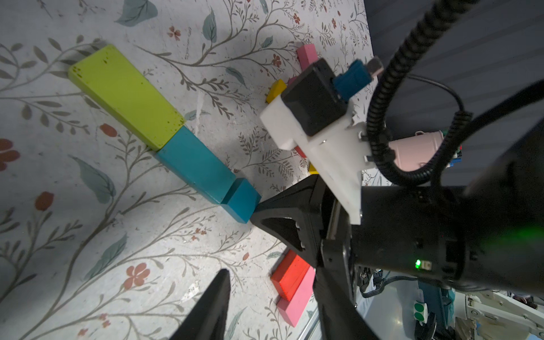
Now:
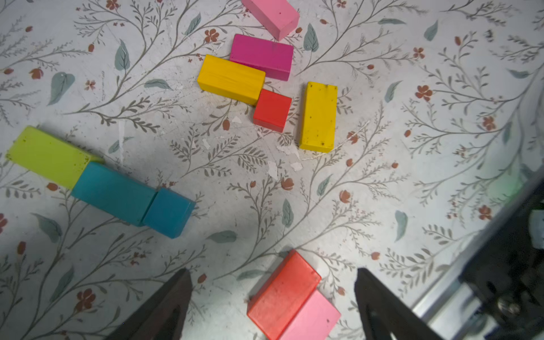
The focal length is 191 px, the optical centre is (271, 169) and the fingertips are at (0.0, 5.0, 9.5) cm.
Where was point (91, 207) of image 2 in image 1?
[159, 171]
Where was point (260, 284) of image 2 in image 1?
[278, 262]
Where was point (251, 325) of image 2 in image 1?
[270, 293]
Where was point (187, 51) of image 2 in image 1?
[261, 62]
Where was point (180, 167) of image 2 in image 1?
[243, 159]
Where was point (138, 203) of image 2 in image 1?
[223, 184]
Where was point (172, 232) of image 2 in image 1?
[245, 217]
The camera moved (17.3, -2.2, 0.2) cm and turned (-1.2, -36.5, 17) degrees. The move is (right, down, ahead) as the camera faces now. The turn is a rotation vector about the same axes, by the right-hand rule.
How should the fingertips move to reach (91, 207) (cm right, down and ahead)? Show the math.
Same point in image 1: (159, 171)
Lens distortion: small
Corrected for the turn = (159, 171) rotated by (1.2, 36.5, -17) degrees = (294, 178)
Disparity in x = 294 - 91 = 203 px
Pixels from centre = 294 - 271 = 23 px
Depth = (focal length · move right - pixels from centre · move ahead) / disparity = (191 · 17.3 - 23 · 0.2) / 203 = (3304.3 - 4.6) / 203 = 3299.7 / 203 = 16.3 cm
Right of the camera ≈ -15.5 cm
Down from the camera ≈ 3.0 cm
Offset = (right, down, depth) - fingertips = (-15.5, 3.0, 16.3) - (0.0, 5.0, 9.5) = (-15.5, -2.0, 6.8) cm
Between the fingers? no
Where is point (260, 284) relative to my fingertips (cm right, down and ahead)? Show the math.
Same point in image 1: (278, 262)
Lens distortion: small
Corrected for the turn = (278, 262) rotated by (1.2, 36.5, -17) degrees = (462, 257)
Disparity in x = 462 - 260 = 202 px
Pixels from centre = 462 - 271 = 191 px
Depth = (focal length · move right - pixels from centre · move ahead) / disparity = (191 · 17.3 - 191 · 0.2) / 202 = (3304.3 - 38.2) / 202 = 3266.1 / 202 = 16.2 cm
Right of the camera ≈ -1.0 cm
Down from the camera ≈ 9.2 cm
Offset = (right, down, depth) - fingertips = (-1.0, 9.2, 16.2) - (0.0, 5.0, 9.5) = (-1.0, 4.2, 6.7) cm
Between the fingers? no
